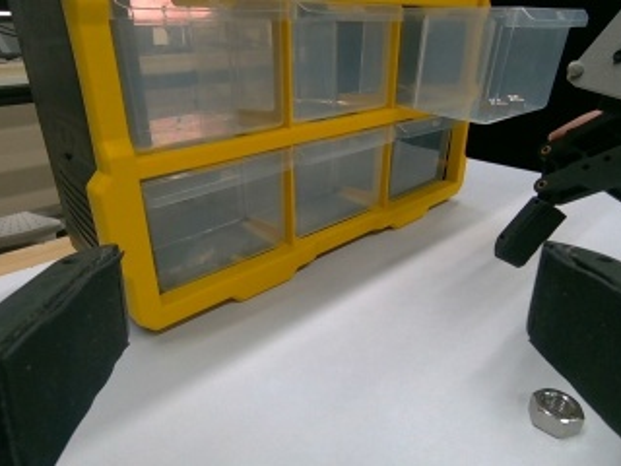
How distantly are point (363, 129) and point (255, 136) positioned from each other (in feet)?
0.370

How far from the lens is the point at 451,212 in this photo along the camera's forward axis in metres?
0.475

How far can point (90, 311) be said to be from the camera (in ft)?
0.243

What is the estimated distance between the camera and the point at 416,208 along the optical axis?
448 millimetres

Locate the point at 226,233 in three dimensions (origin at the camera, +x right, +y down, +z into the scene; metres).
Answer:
(-0.062, 0.001, 0.307)

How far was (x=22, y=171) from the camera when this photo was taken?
45.42 inches

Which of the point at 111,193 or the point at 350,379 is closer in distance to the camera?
the point at 111,193

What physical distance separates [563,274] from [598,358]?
16mm

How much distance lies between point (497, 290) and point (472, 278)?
0.071ft

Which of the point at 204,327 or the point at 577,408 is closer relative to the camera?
the point at 577,408

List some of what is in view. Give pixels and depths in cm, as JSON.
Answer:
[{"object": "nut", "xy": [555, 410], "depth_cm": 22.0}]

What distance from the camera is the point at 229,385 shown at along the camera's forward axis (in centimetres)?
24.2

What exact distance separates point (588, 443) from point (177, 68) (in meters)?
0.292

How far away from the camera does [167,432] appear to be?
21.2cm

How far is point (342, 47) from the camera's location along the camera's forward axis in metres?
0.326

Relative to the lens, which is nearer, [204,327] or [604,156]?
[604,156]

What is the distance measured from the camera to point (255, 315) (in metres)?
0.303

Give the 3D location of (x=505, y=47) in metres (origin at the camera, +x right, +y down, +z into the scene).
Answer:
(0.143, -0.137, 0.320)
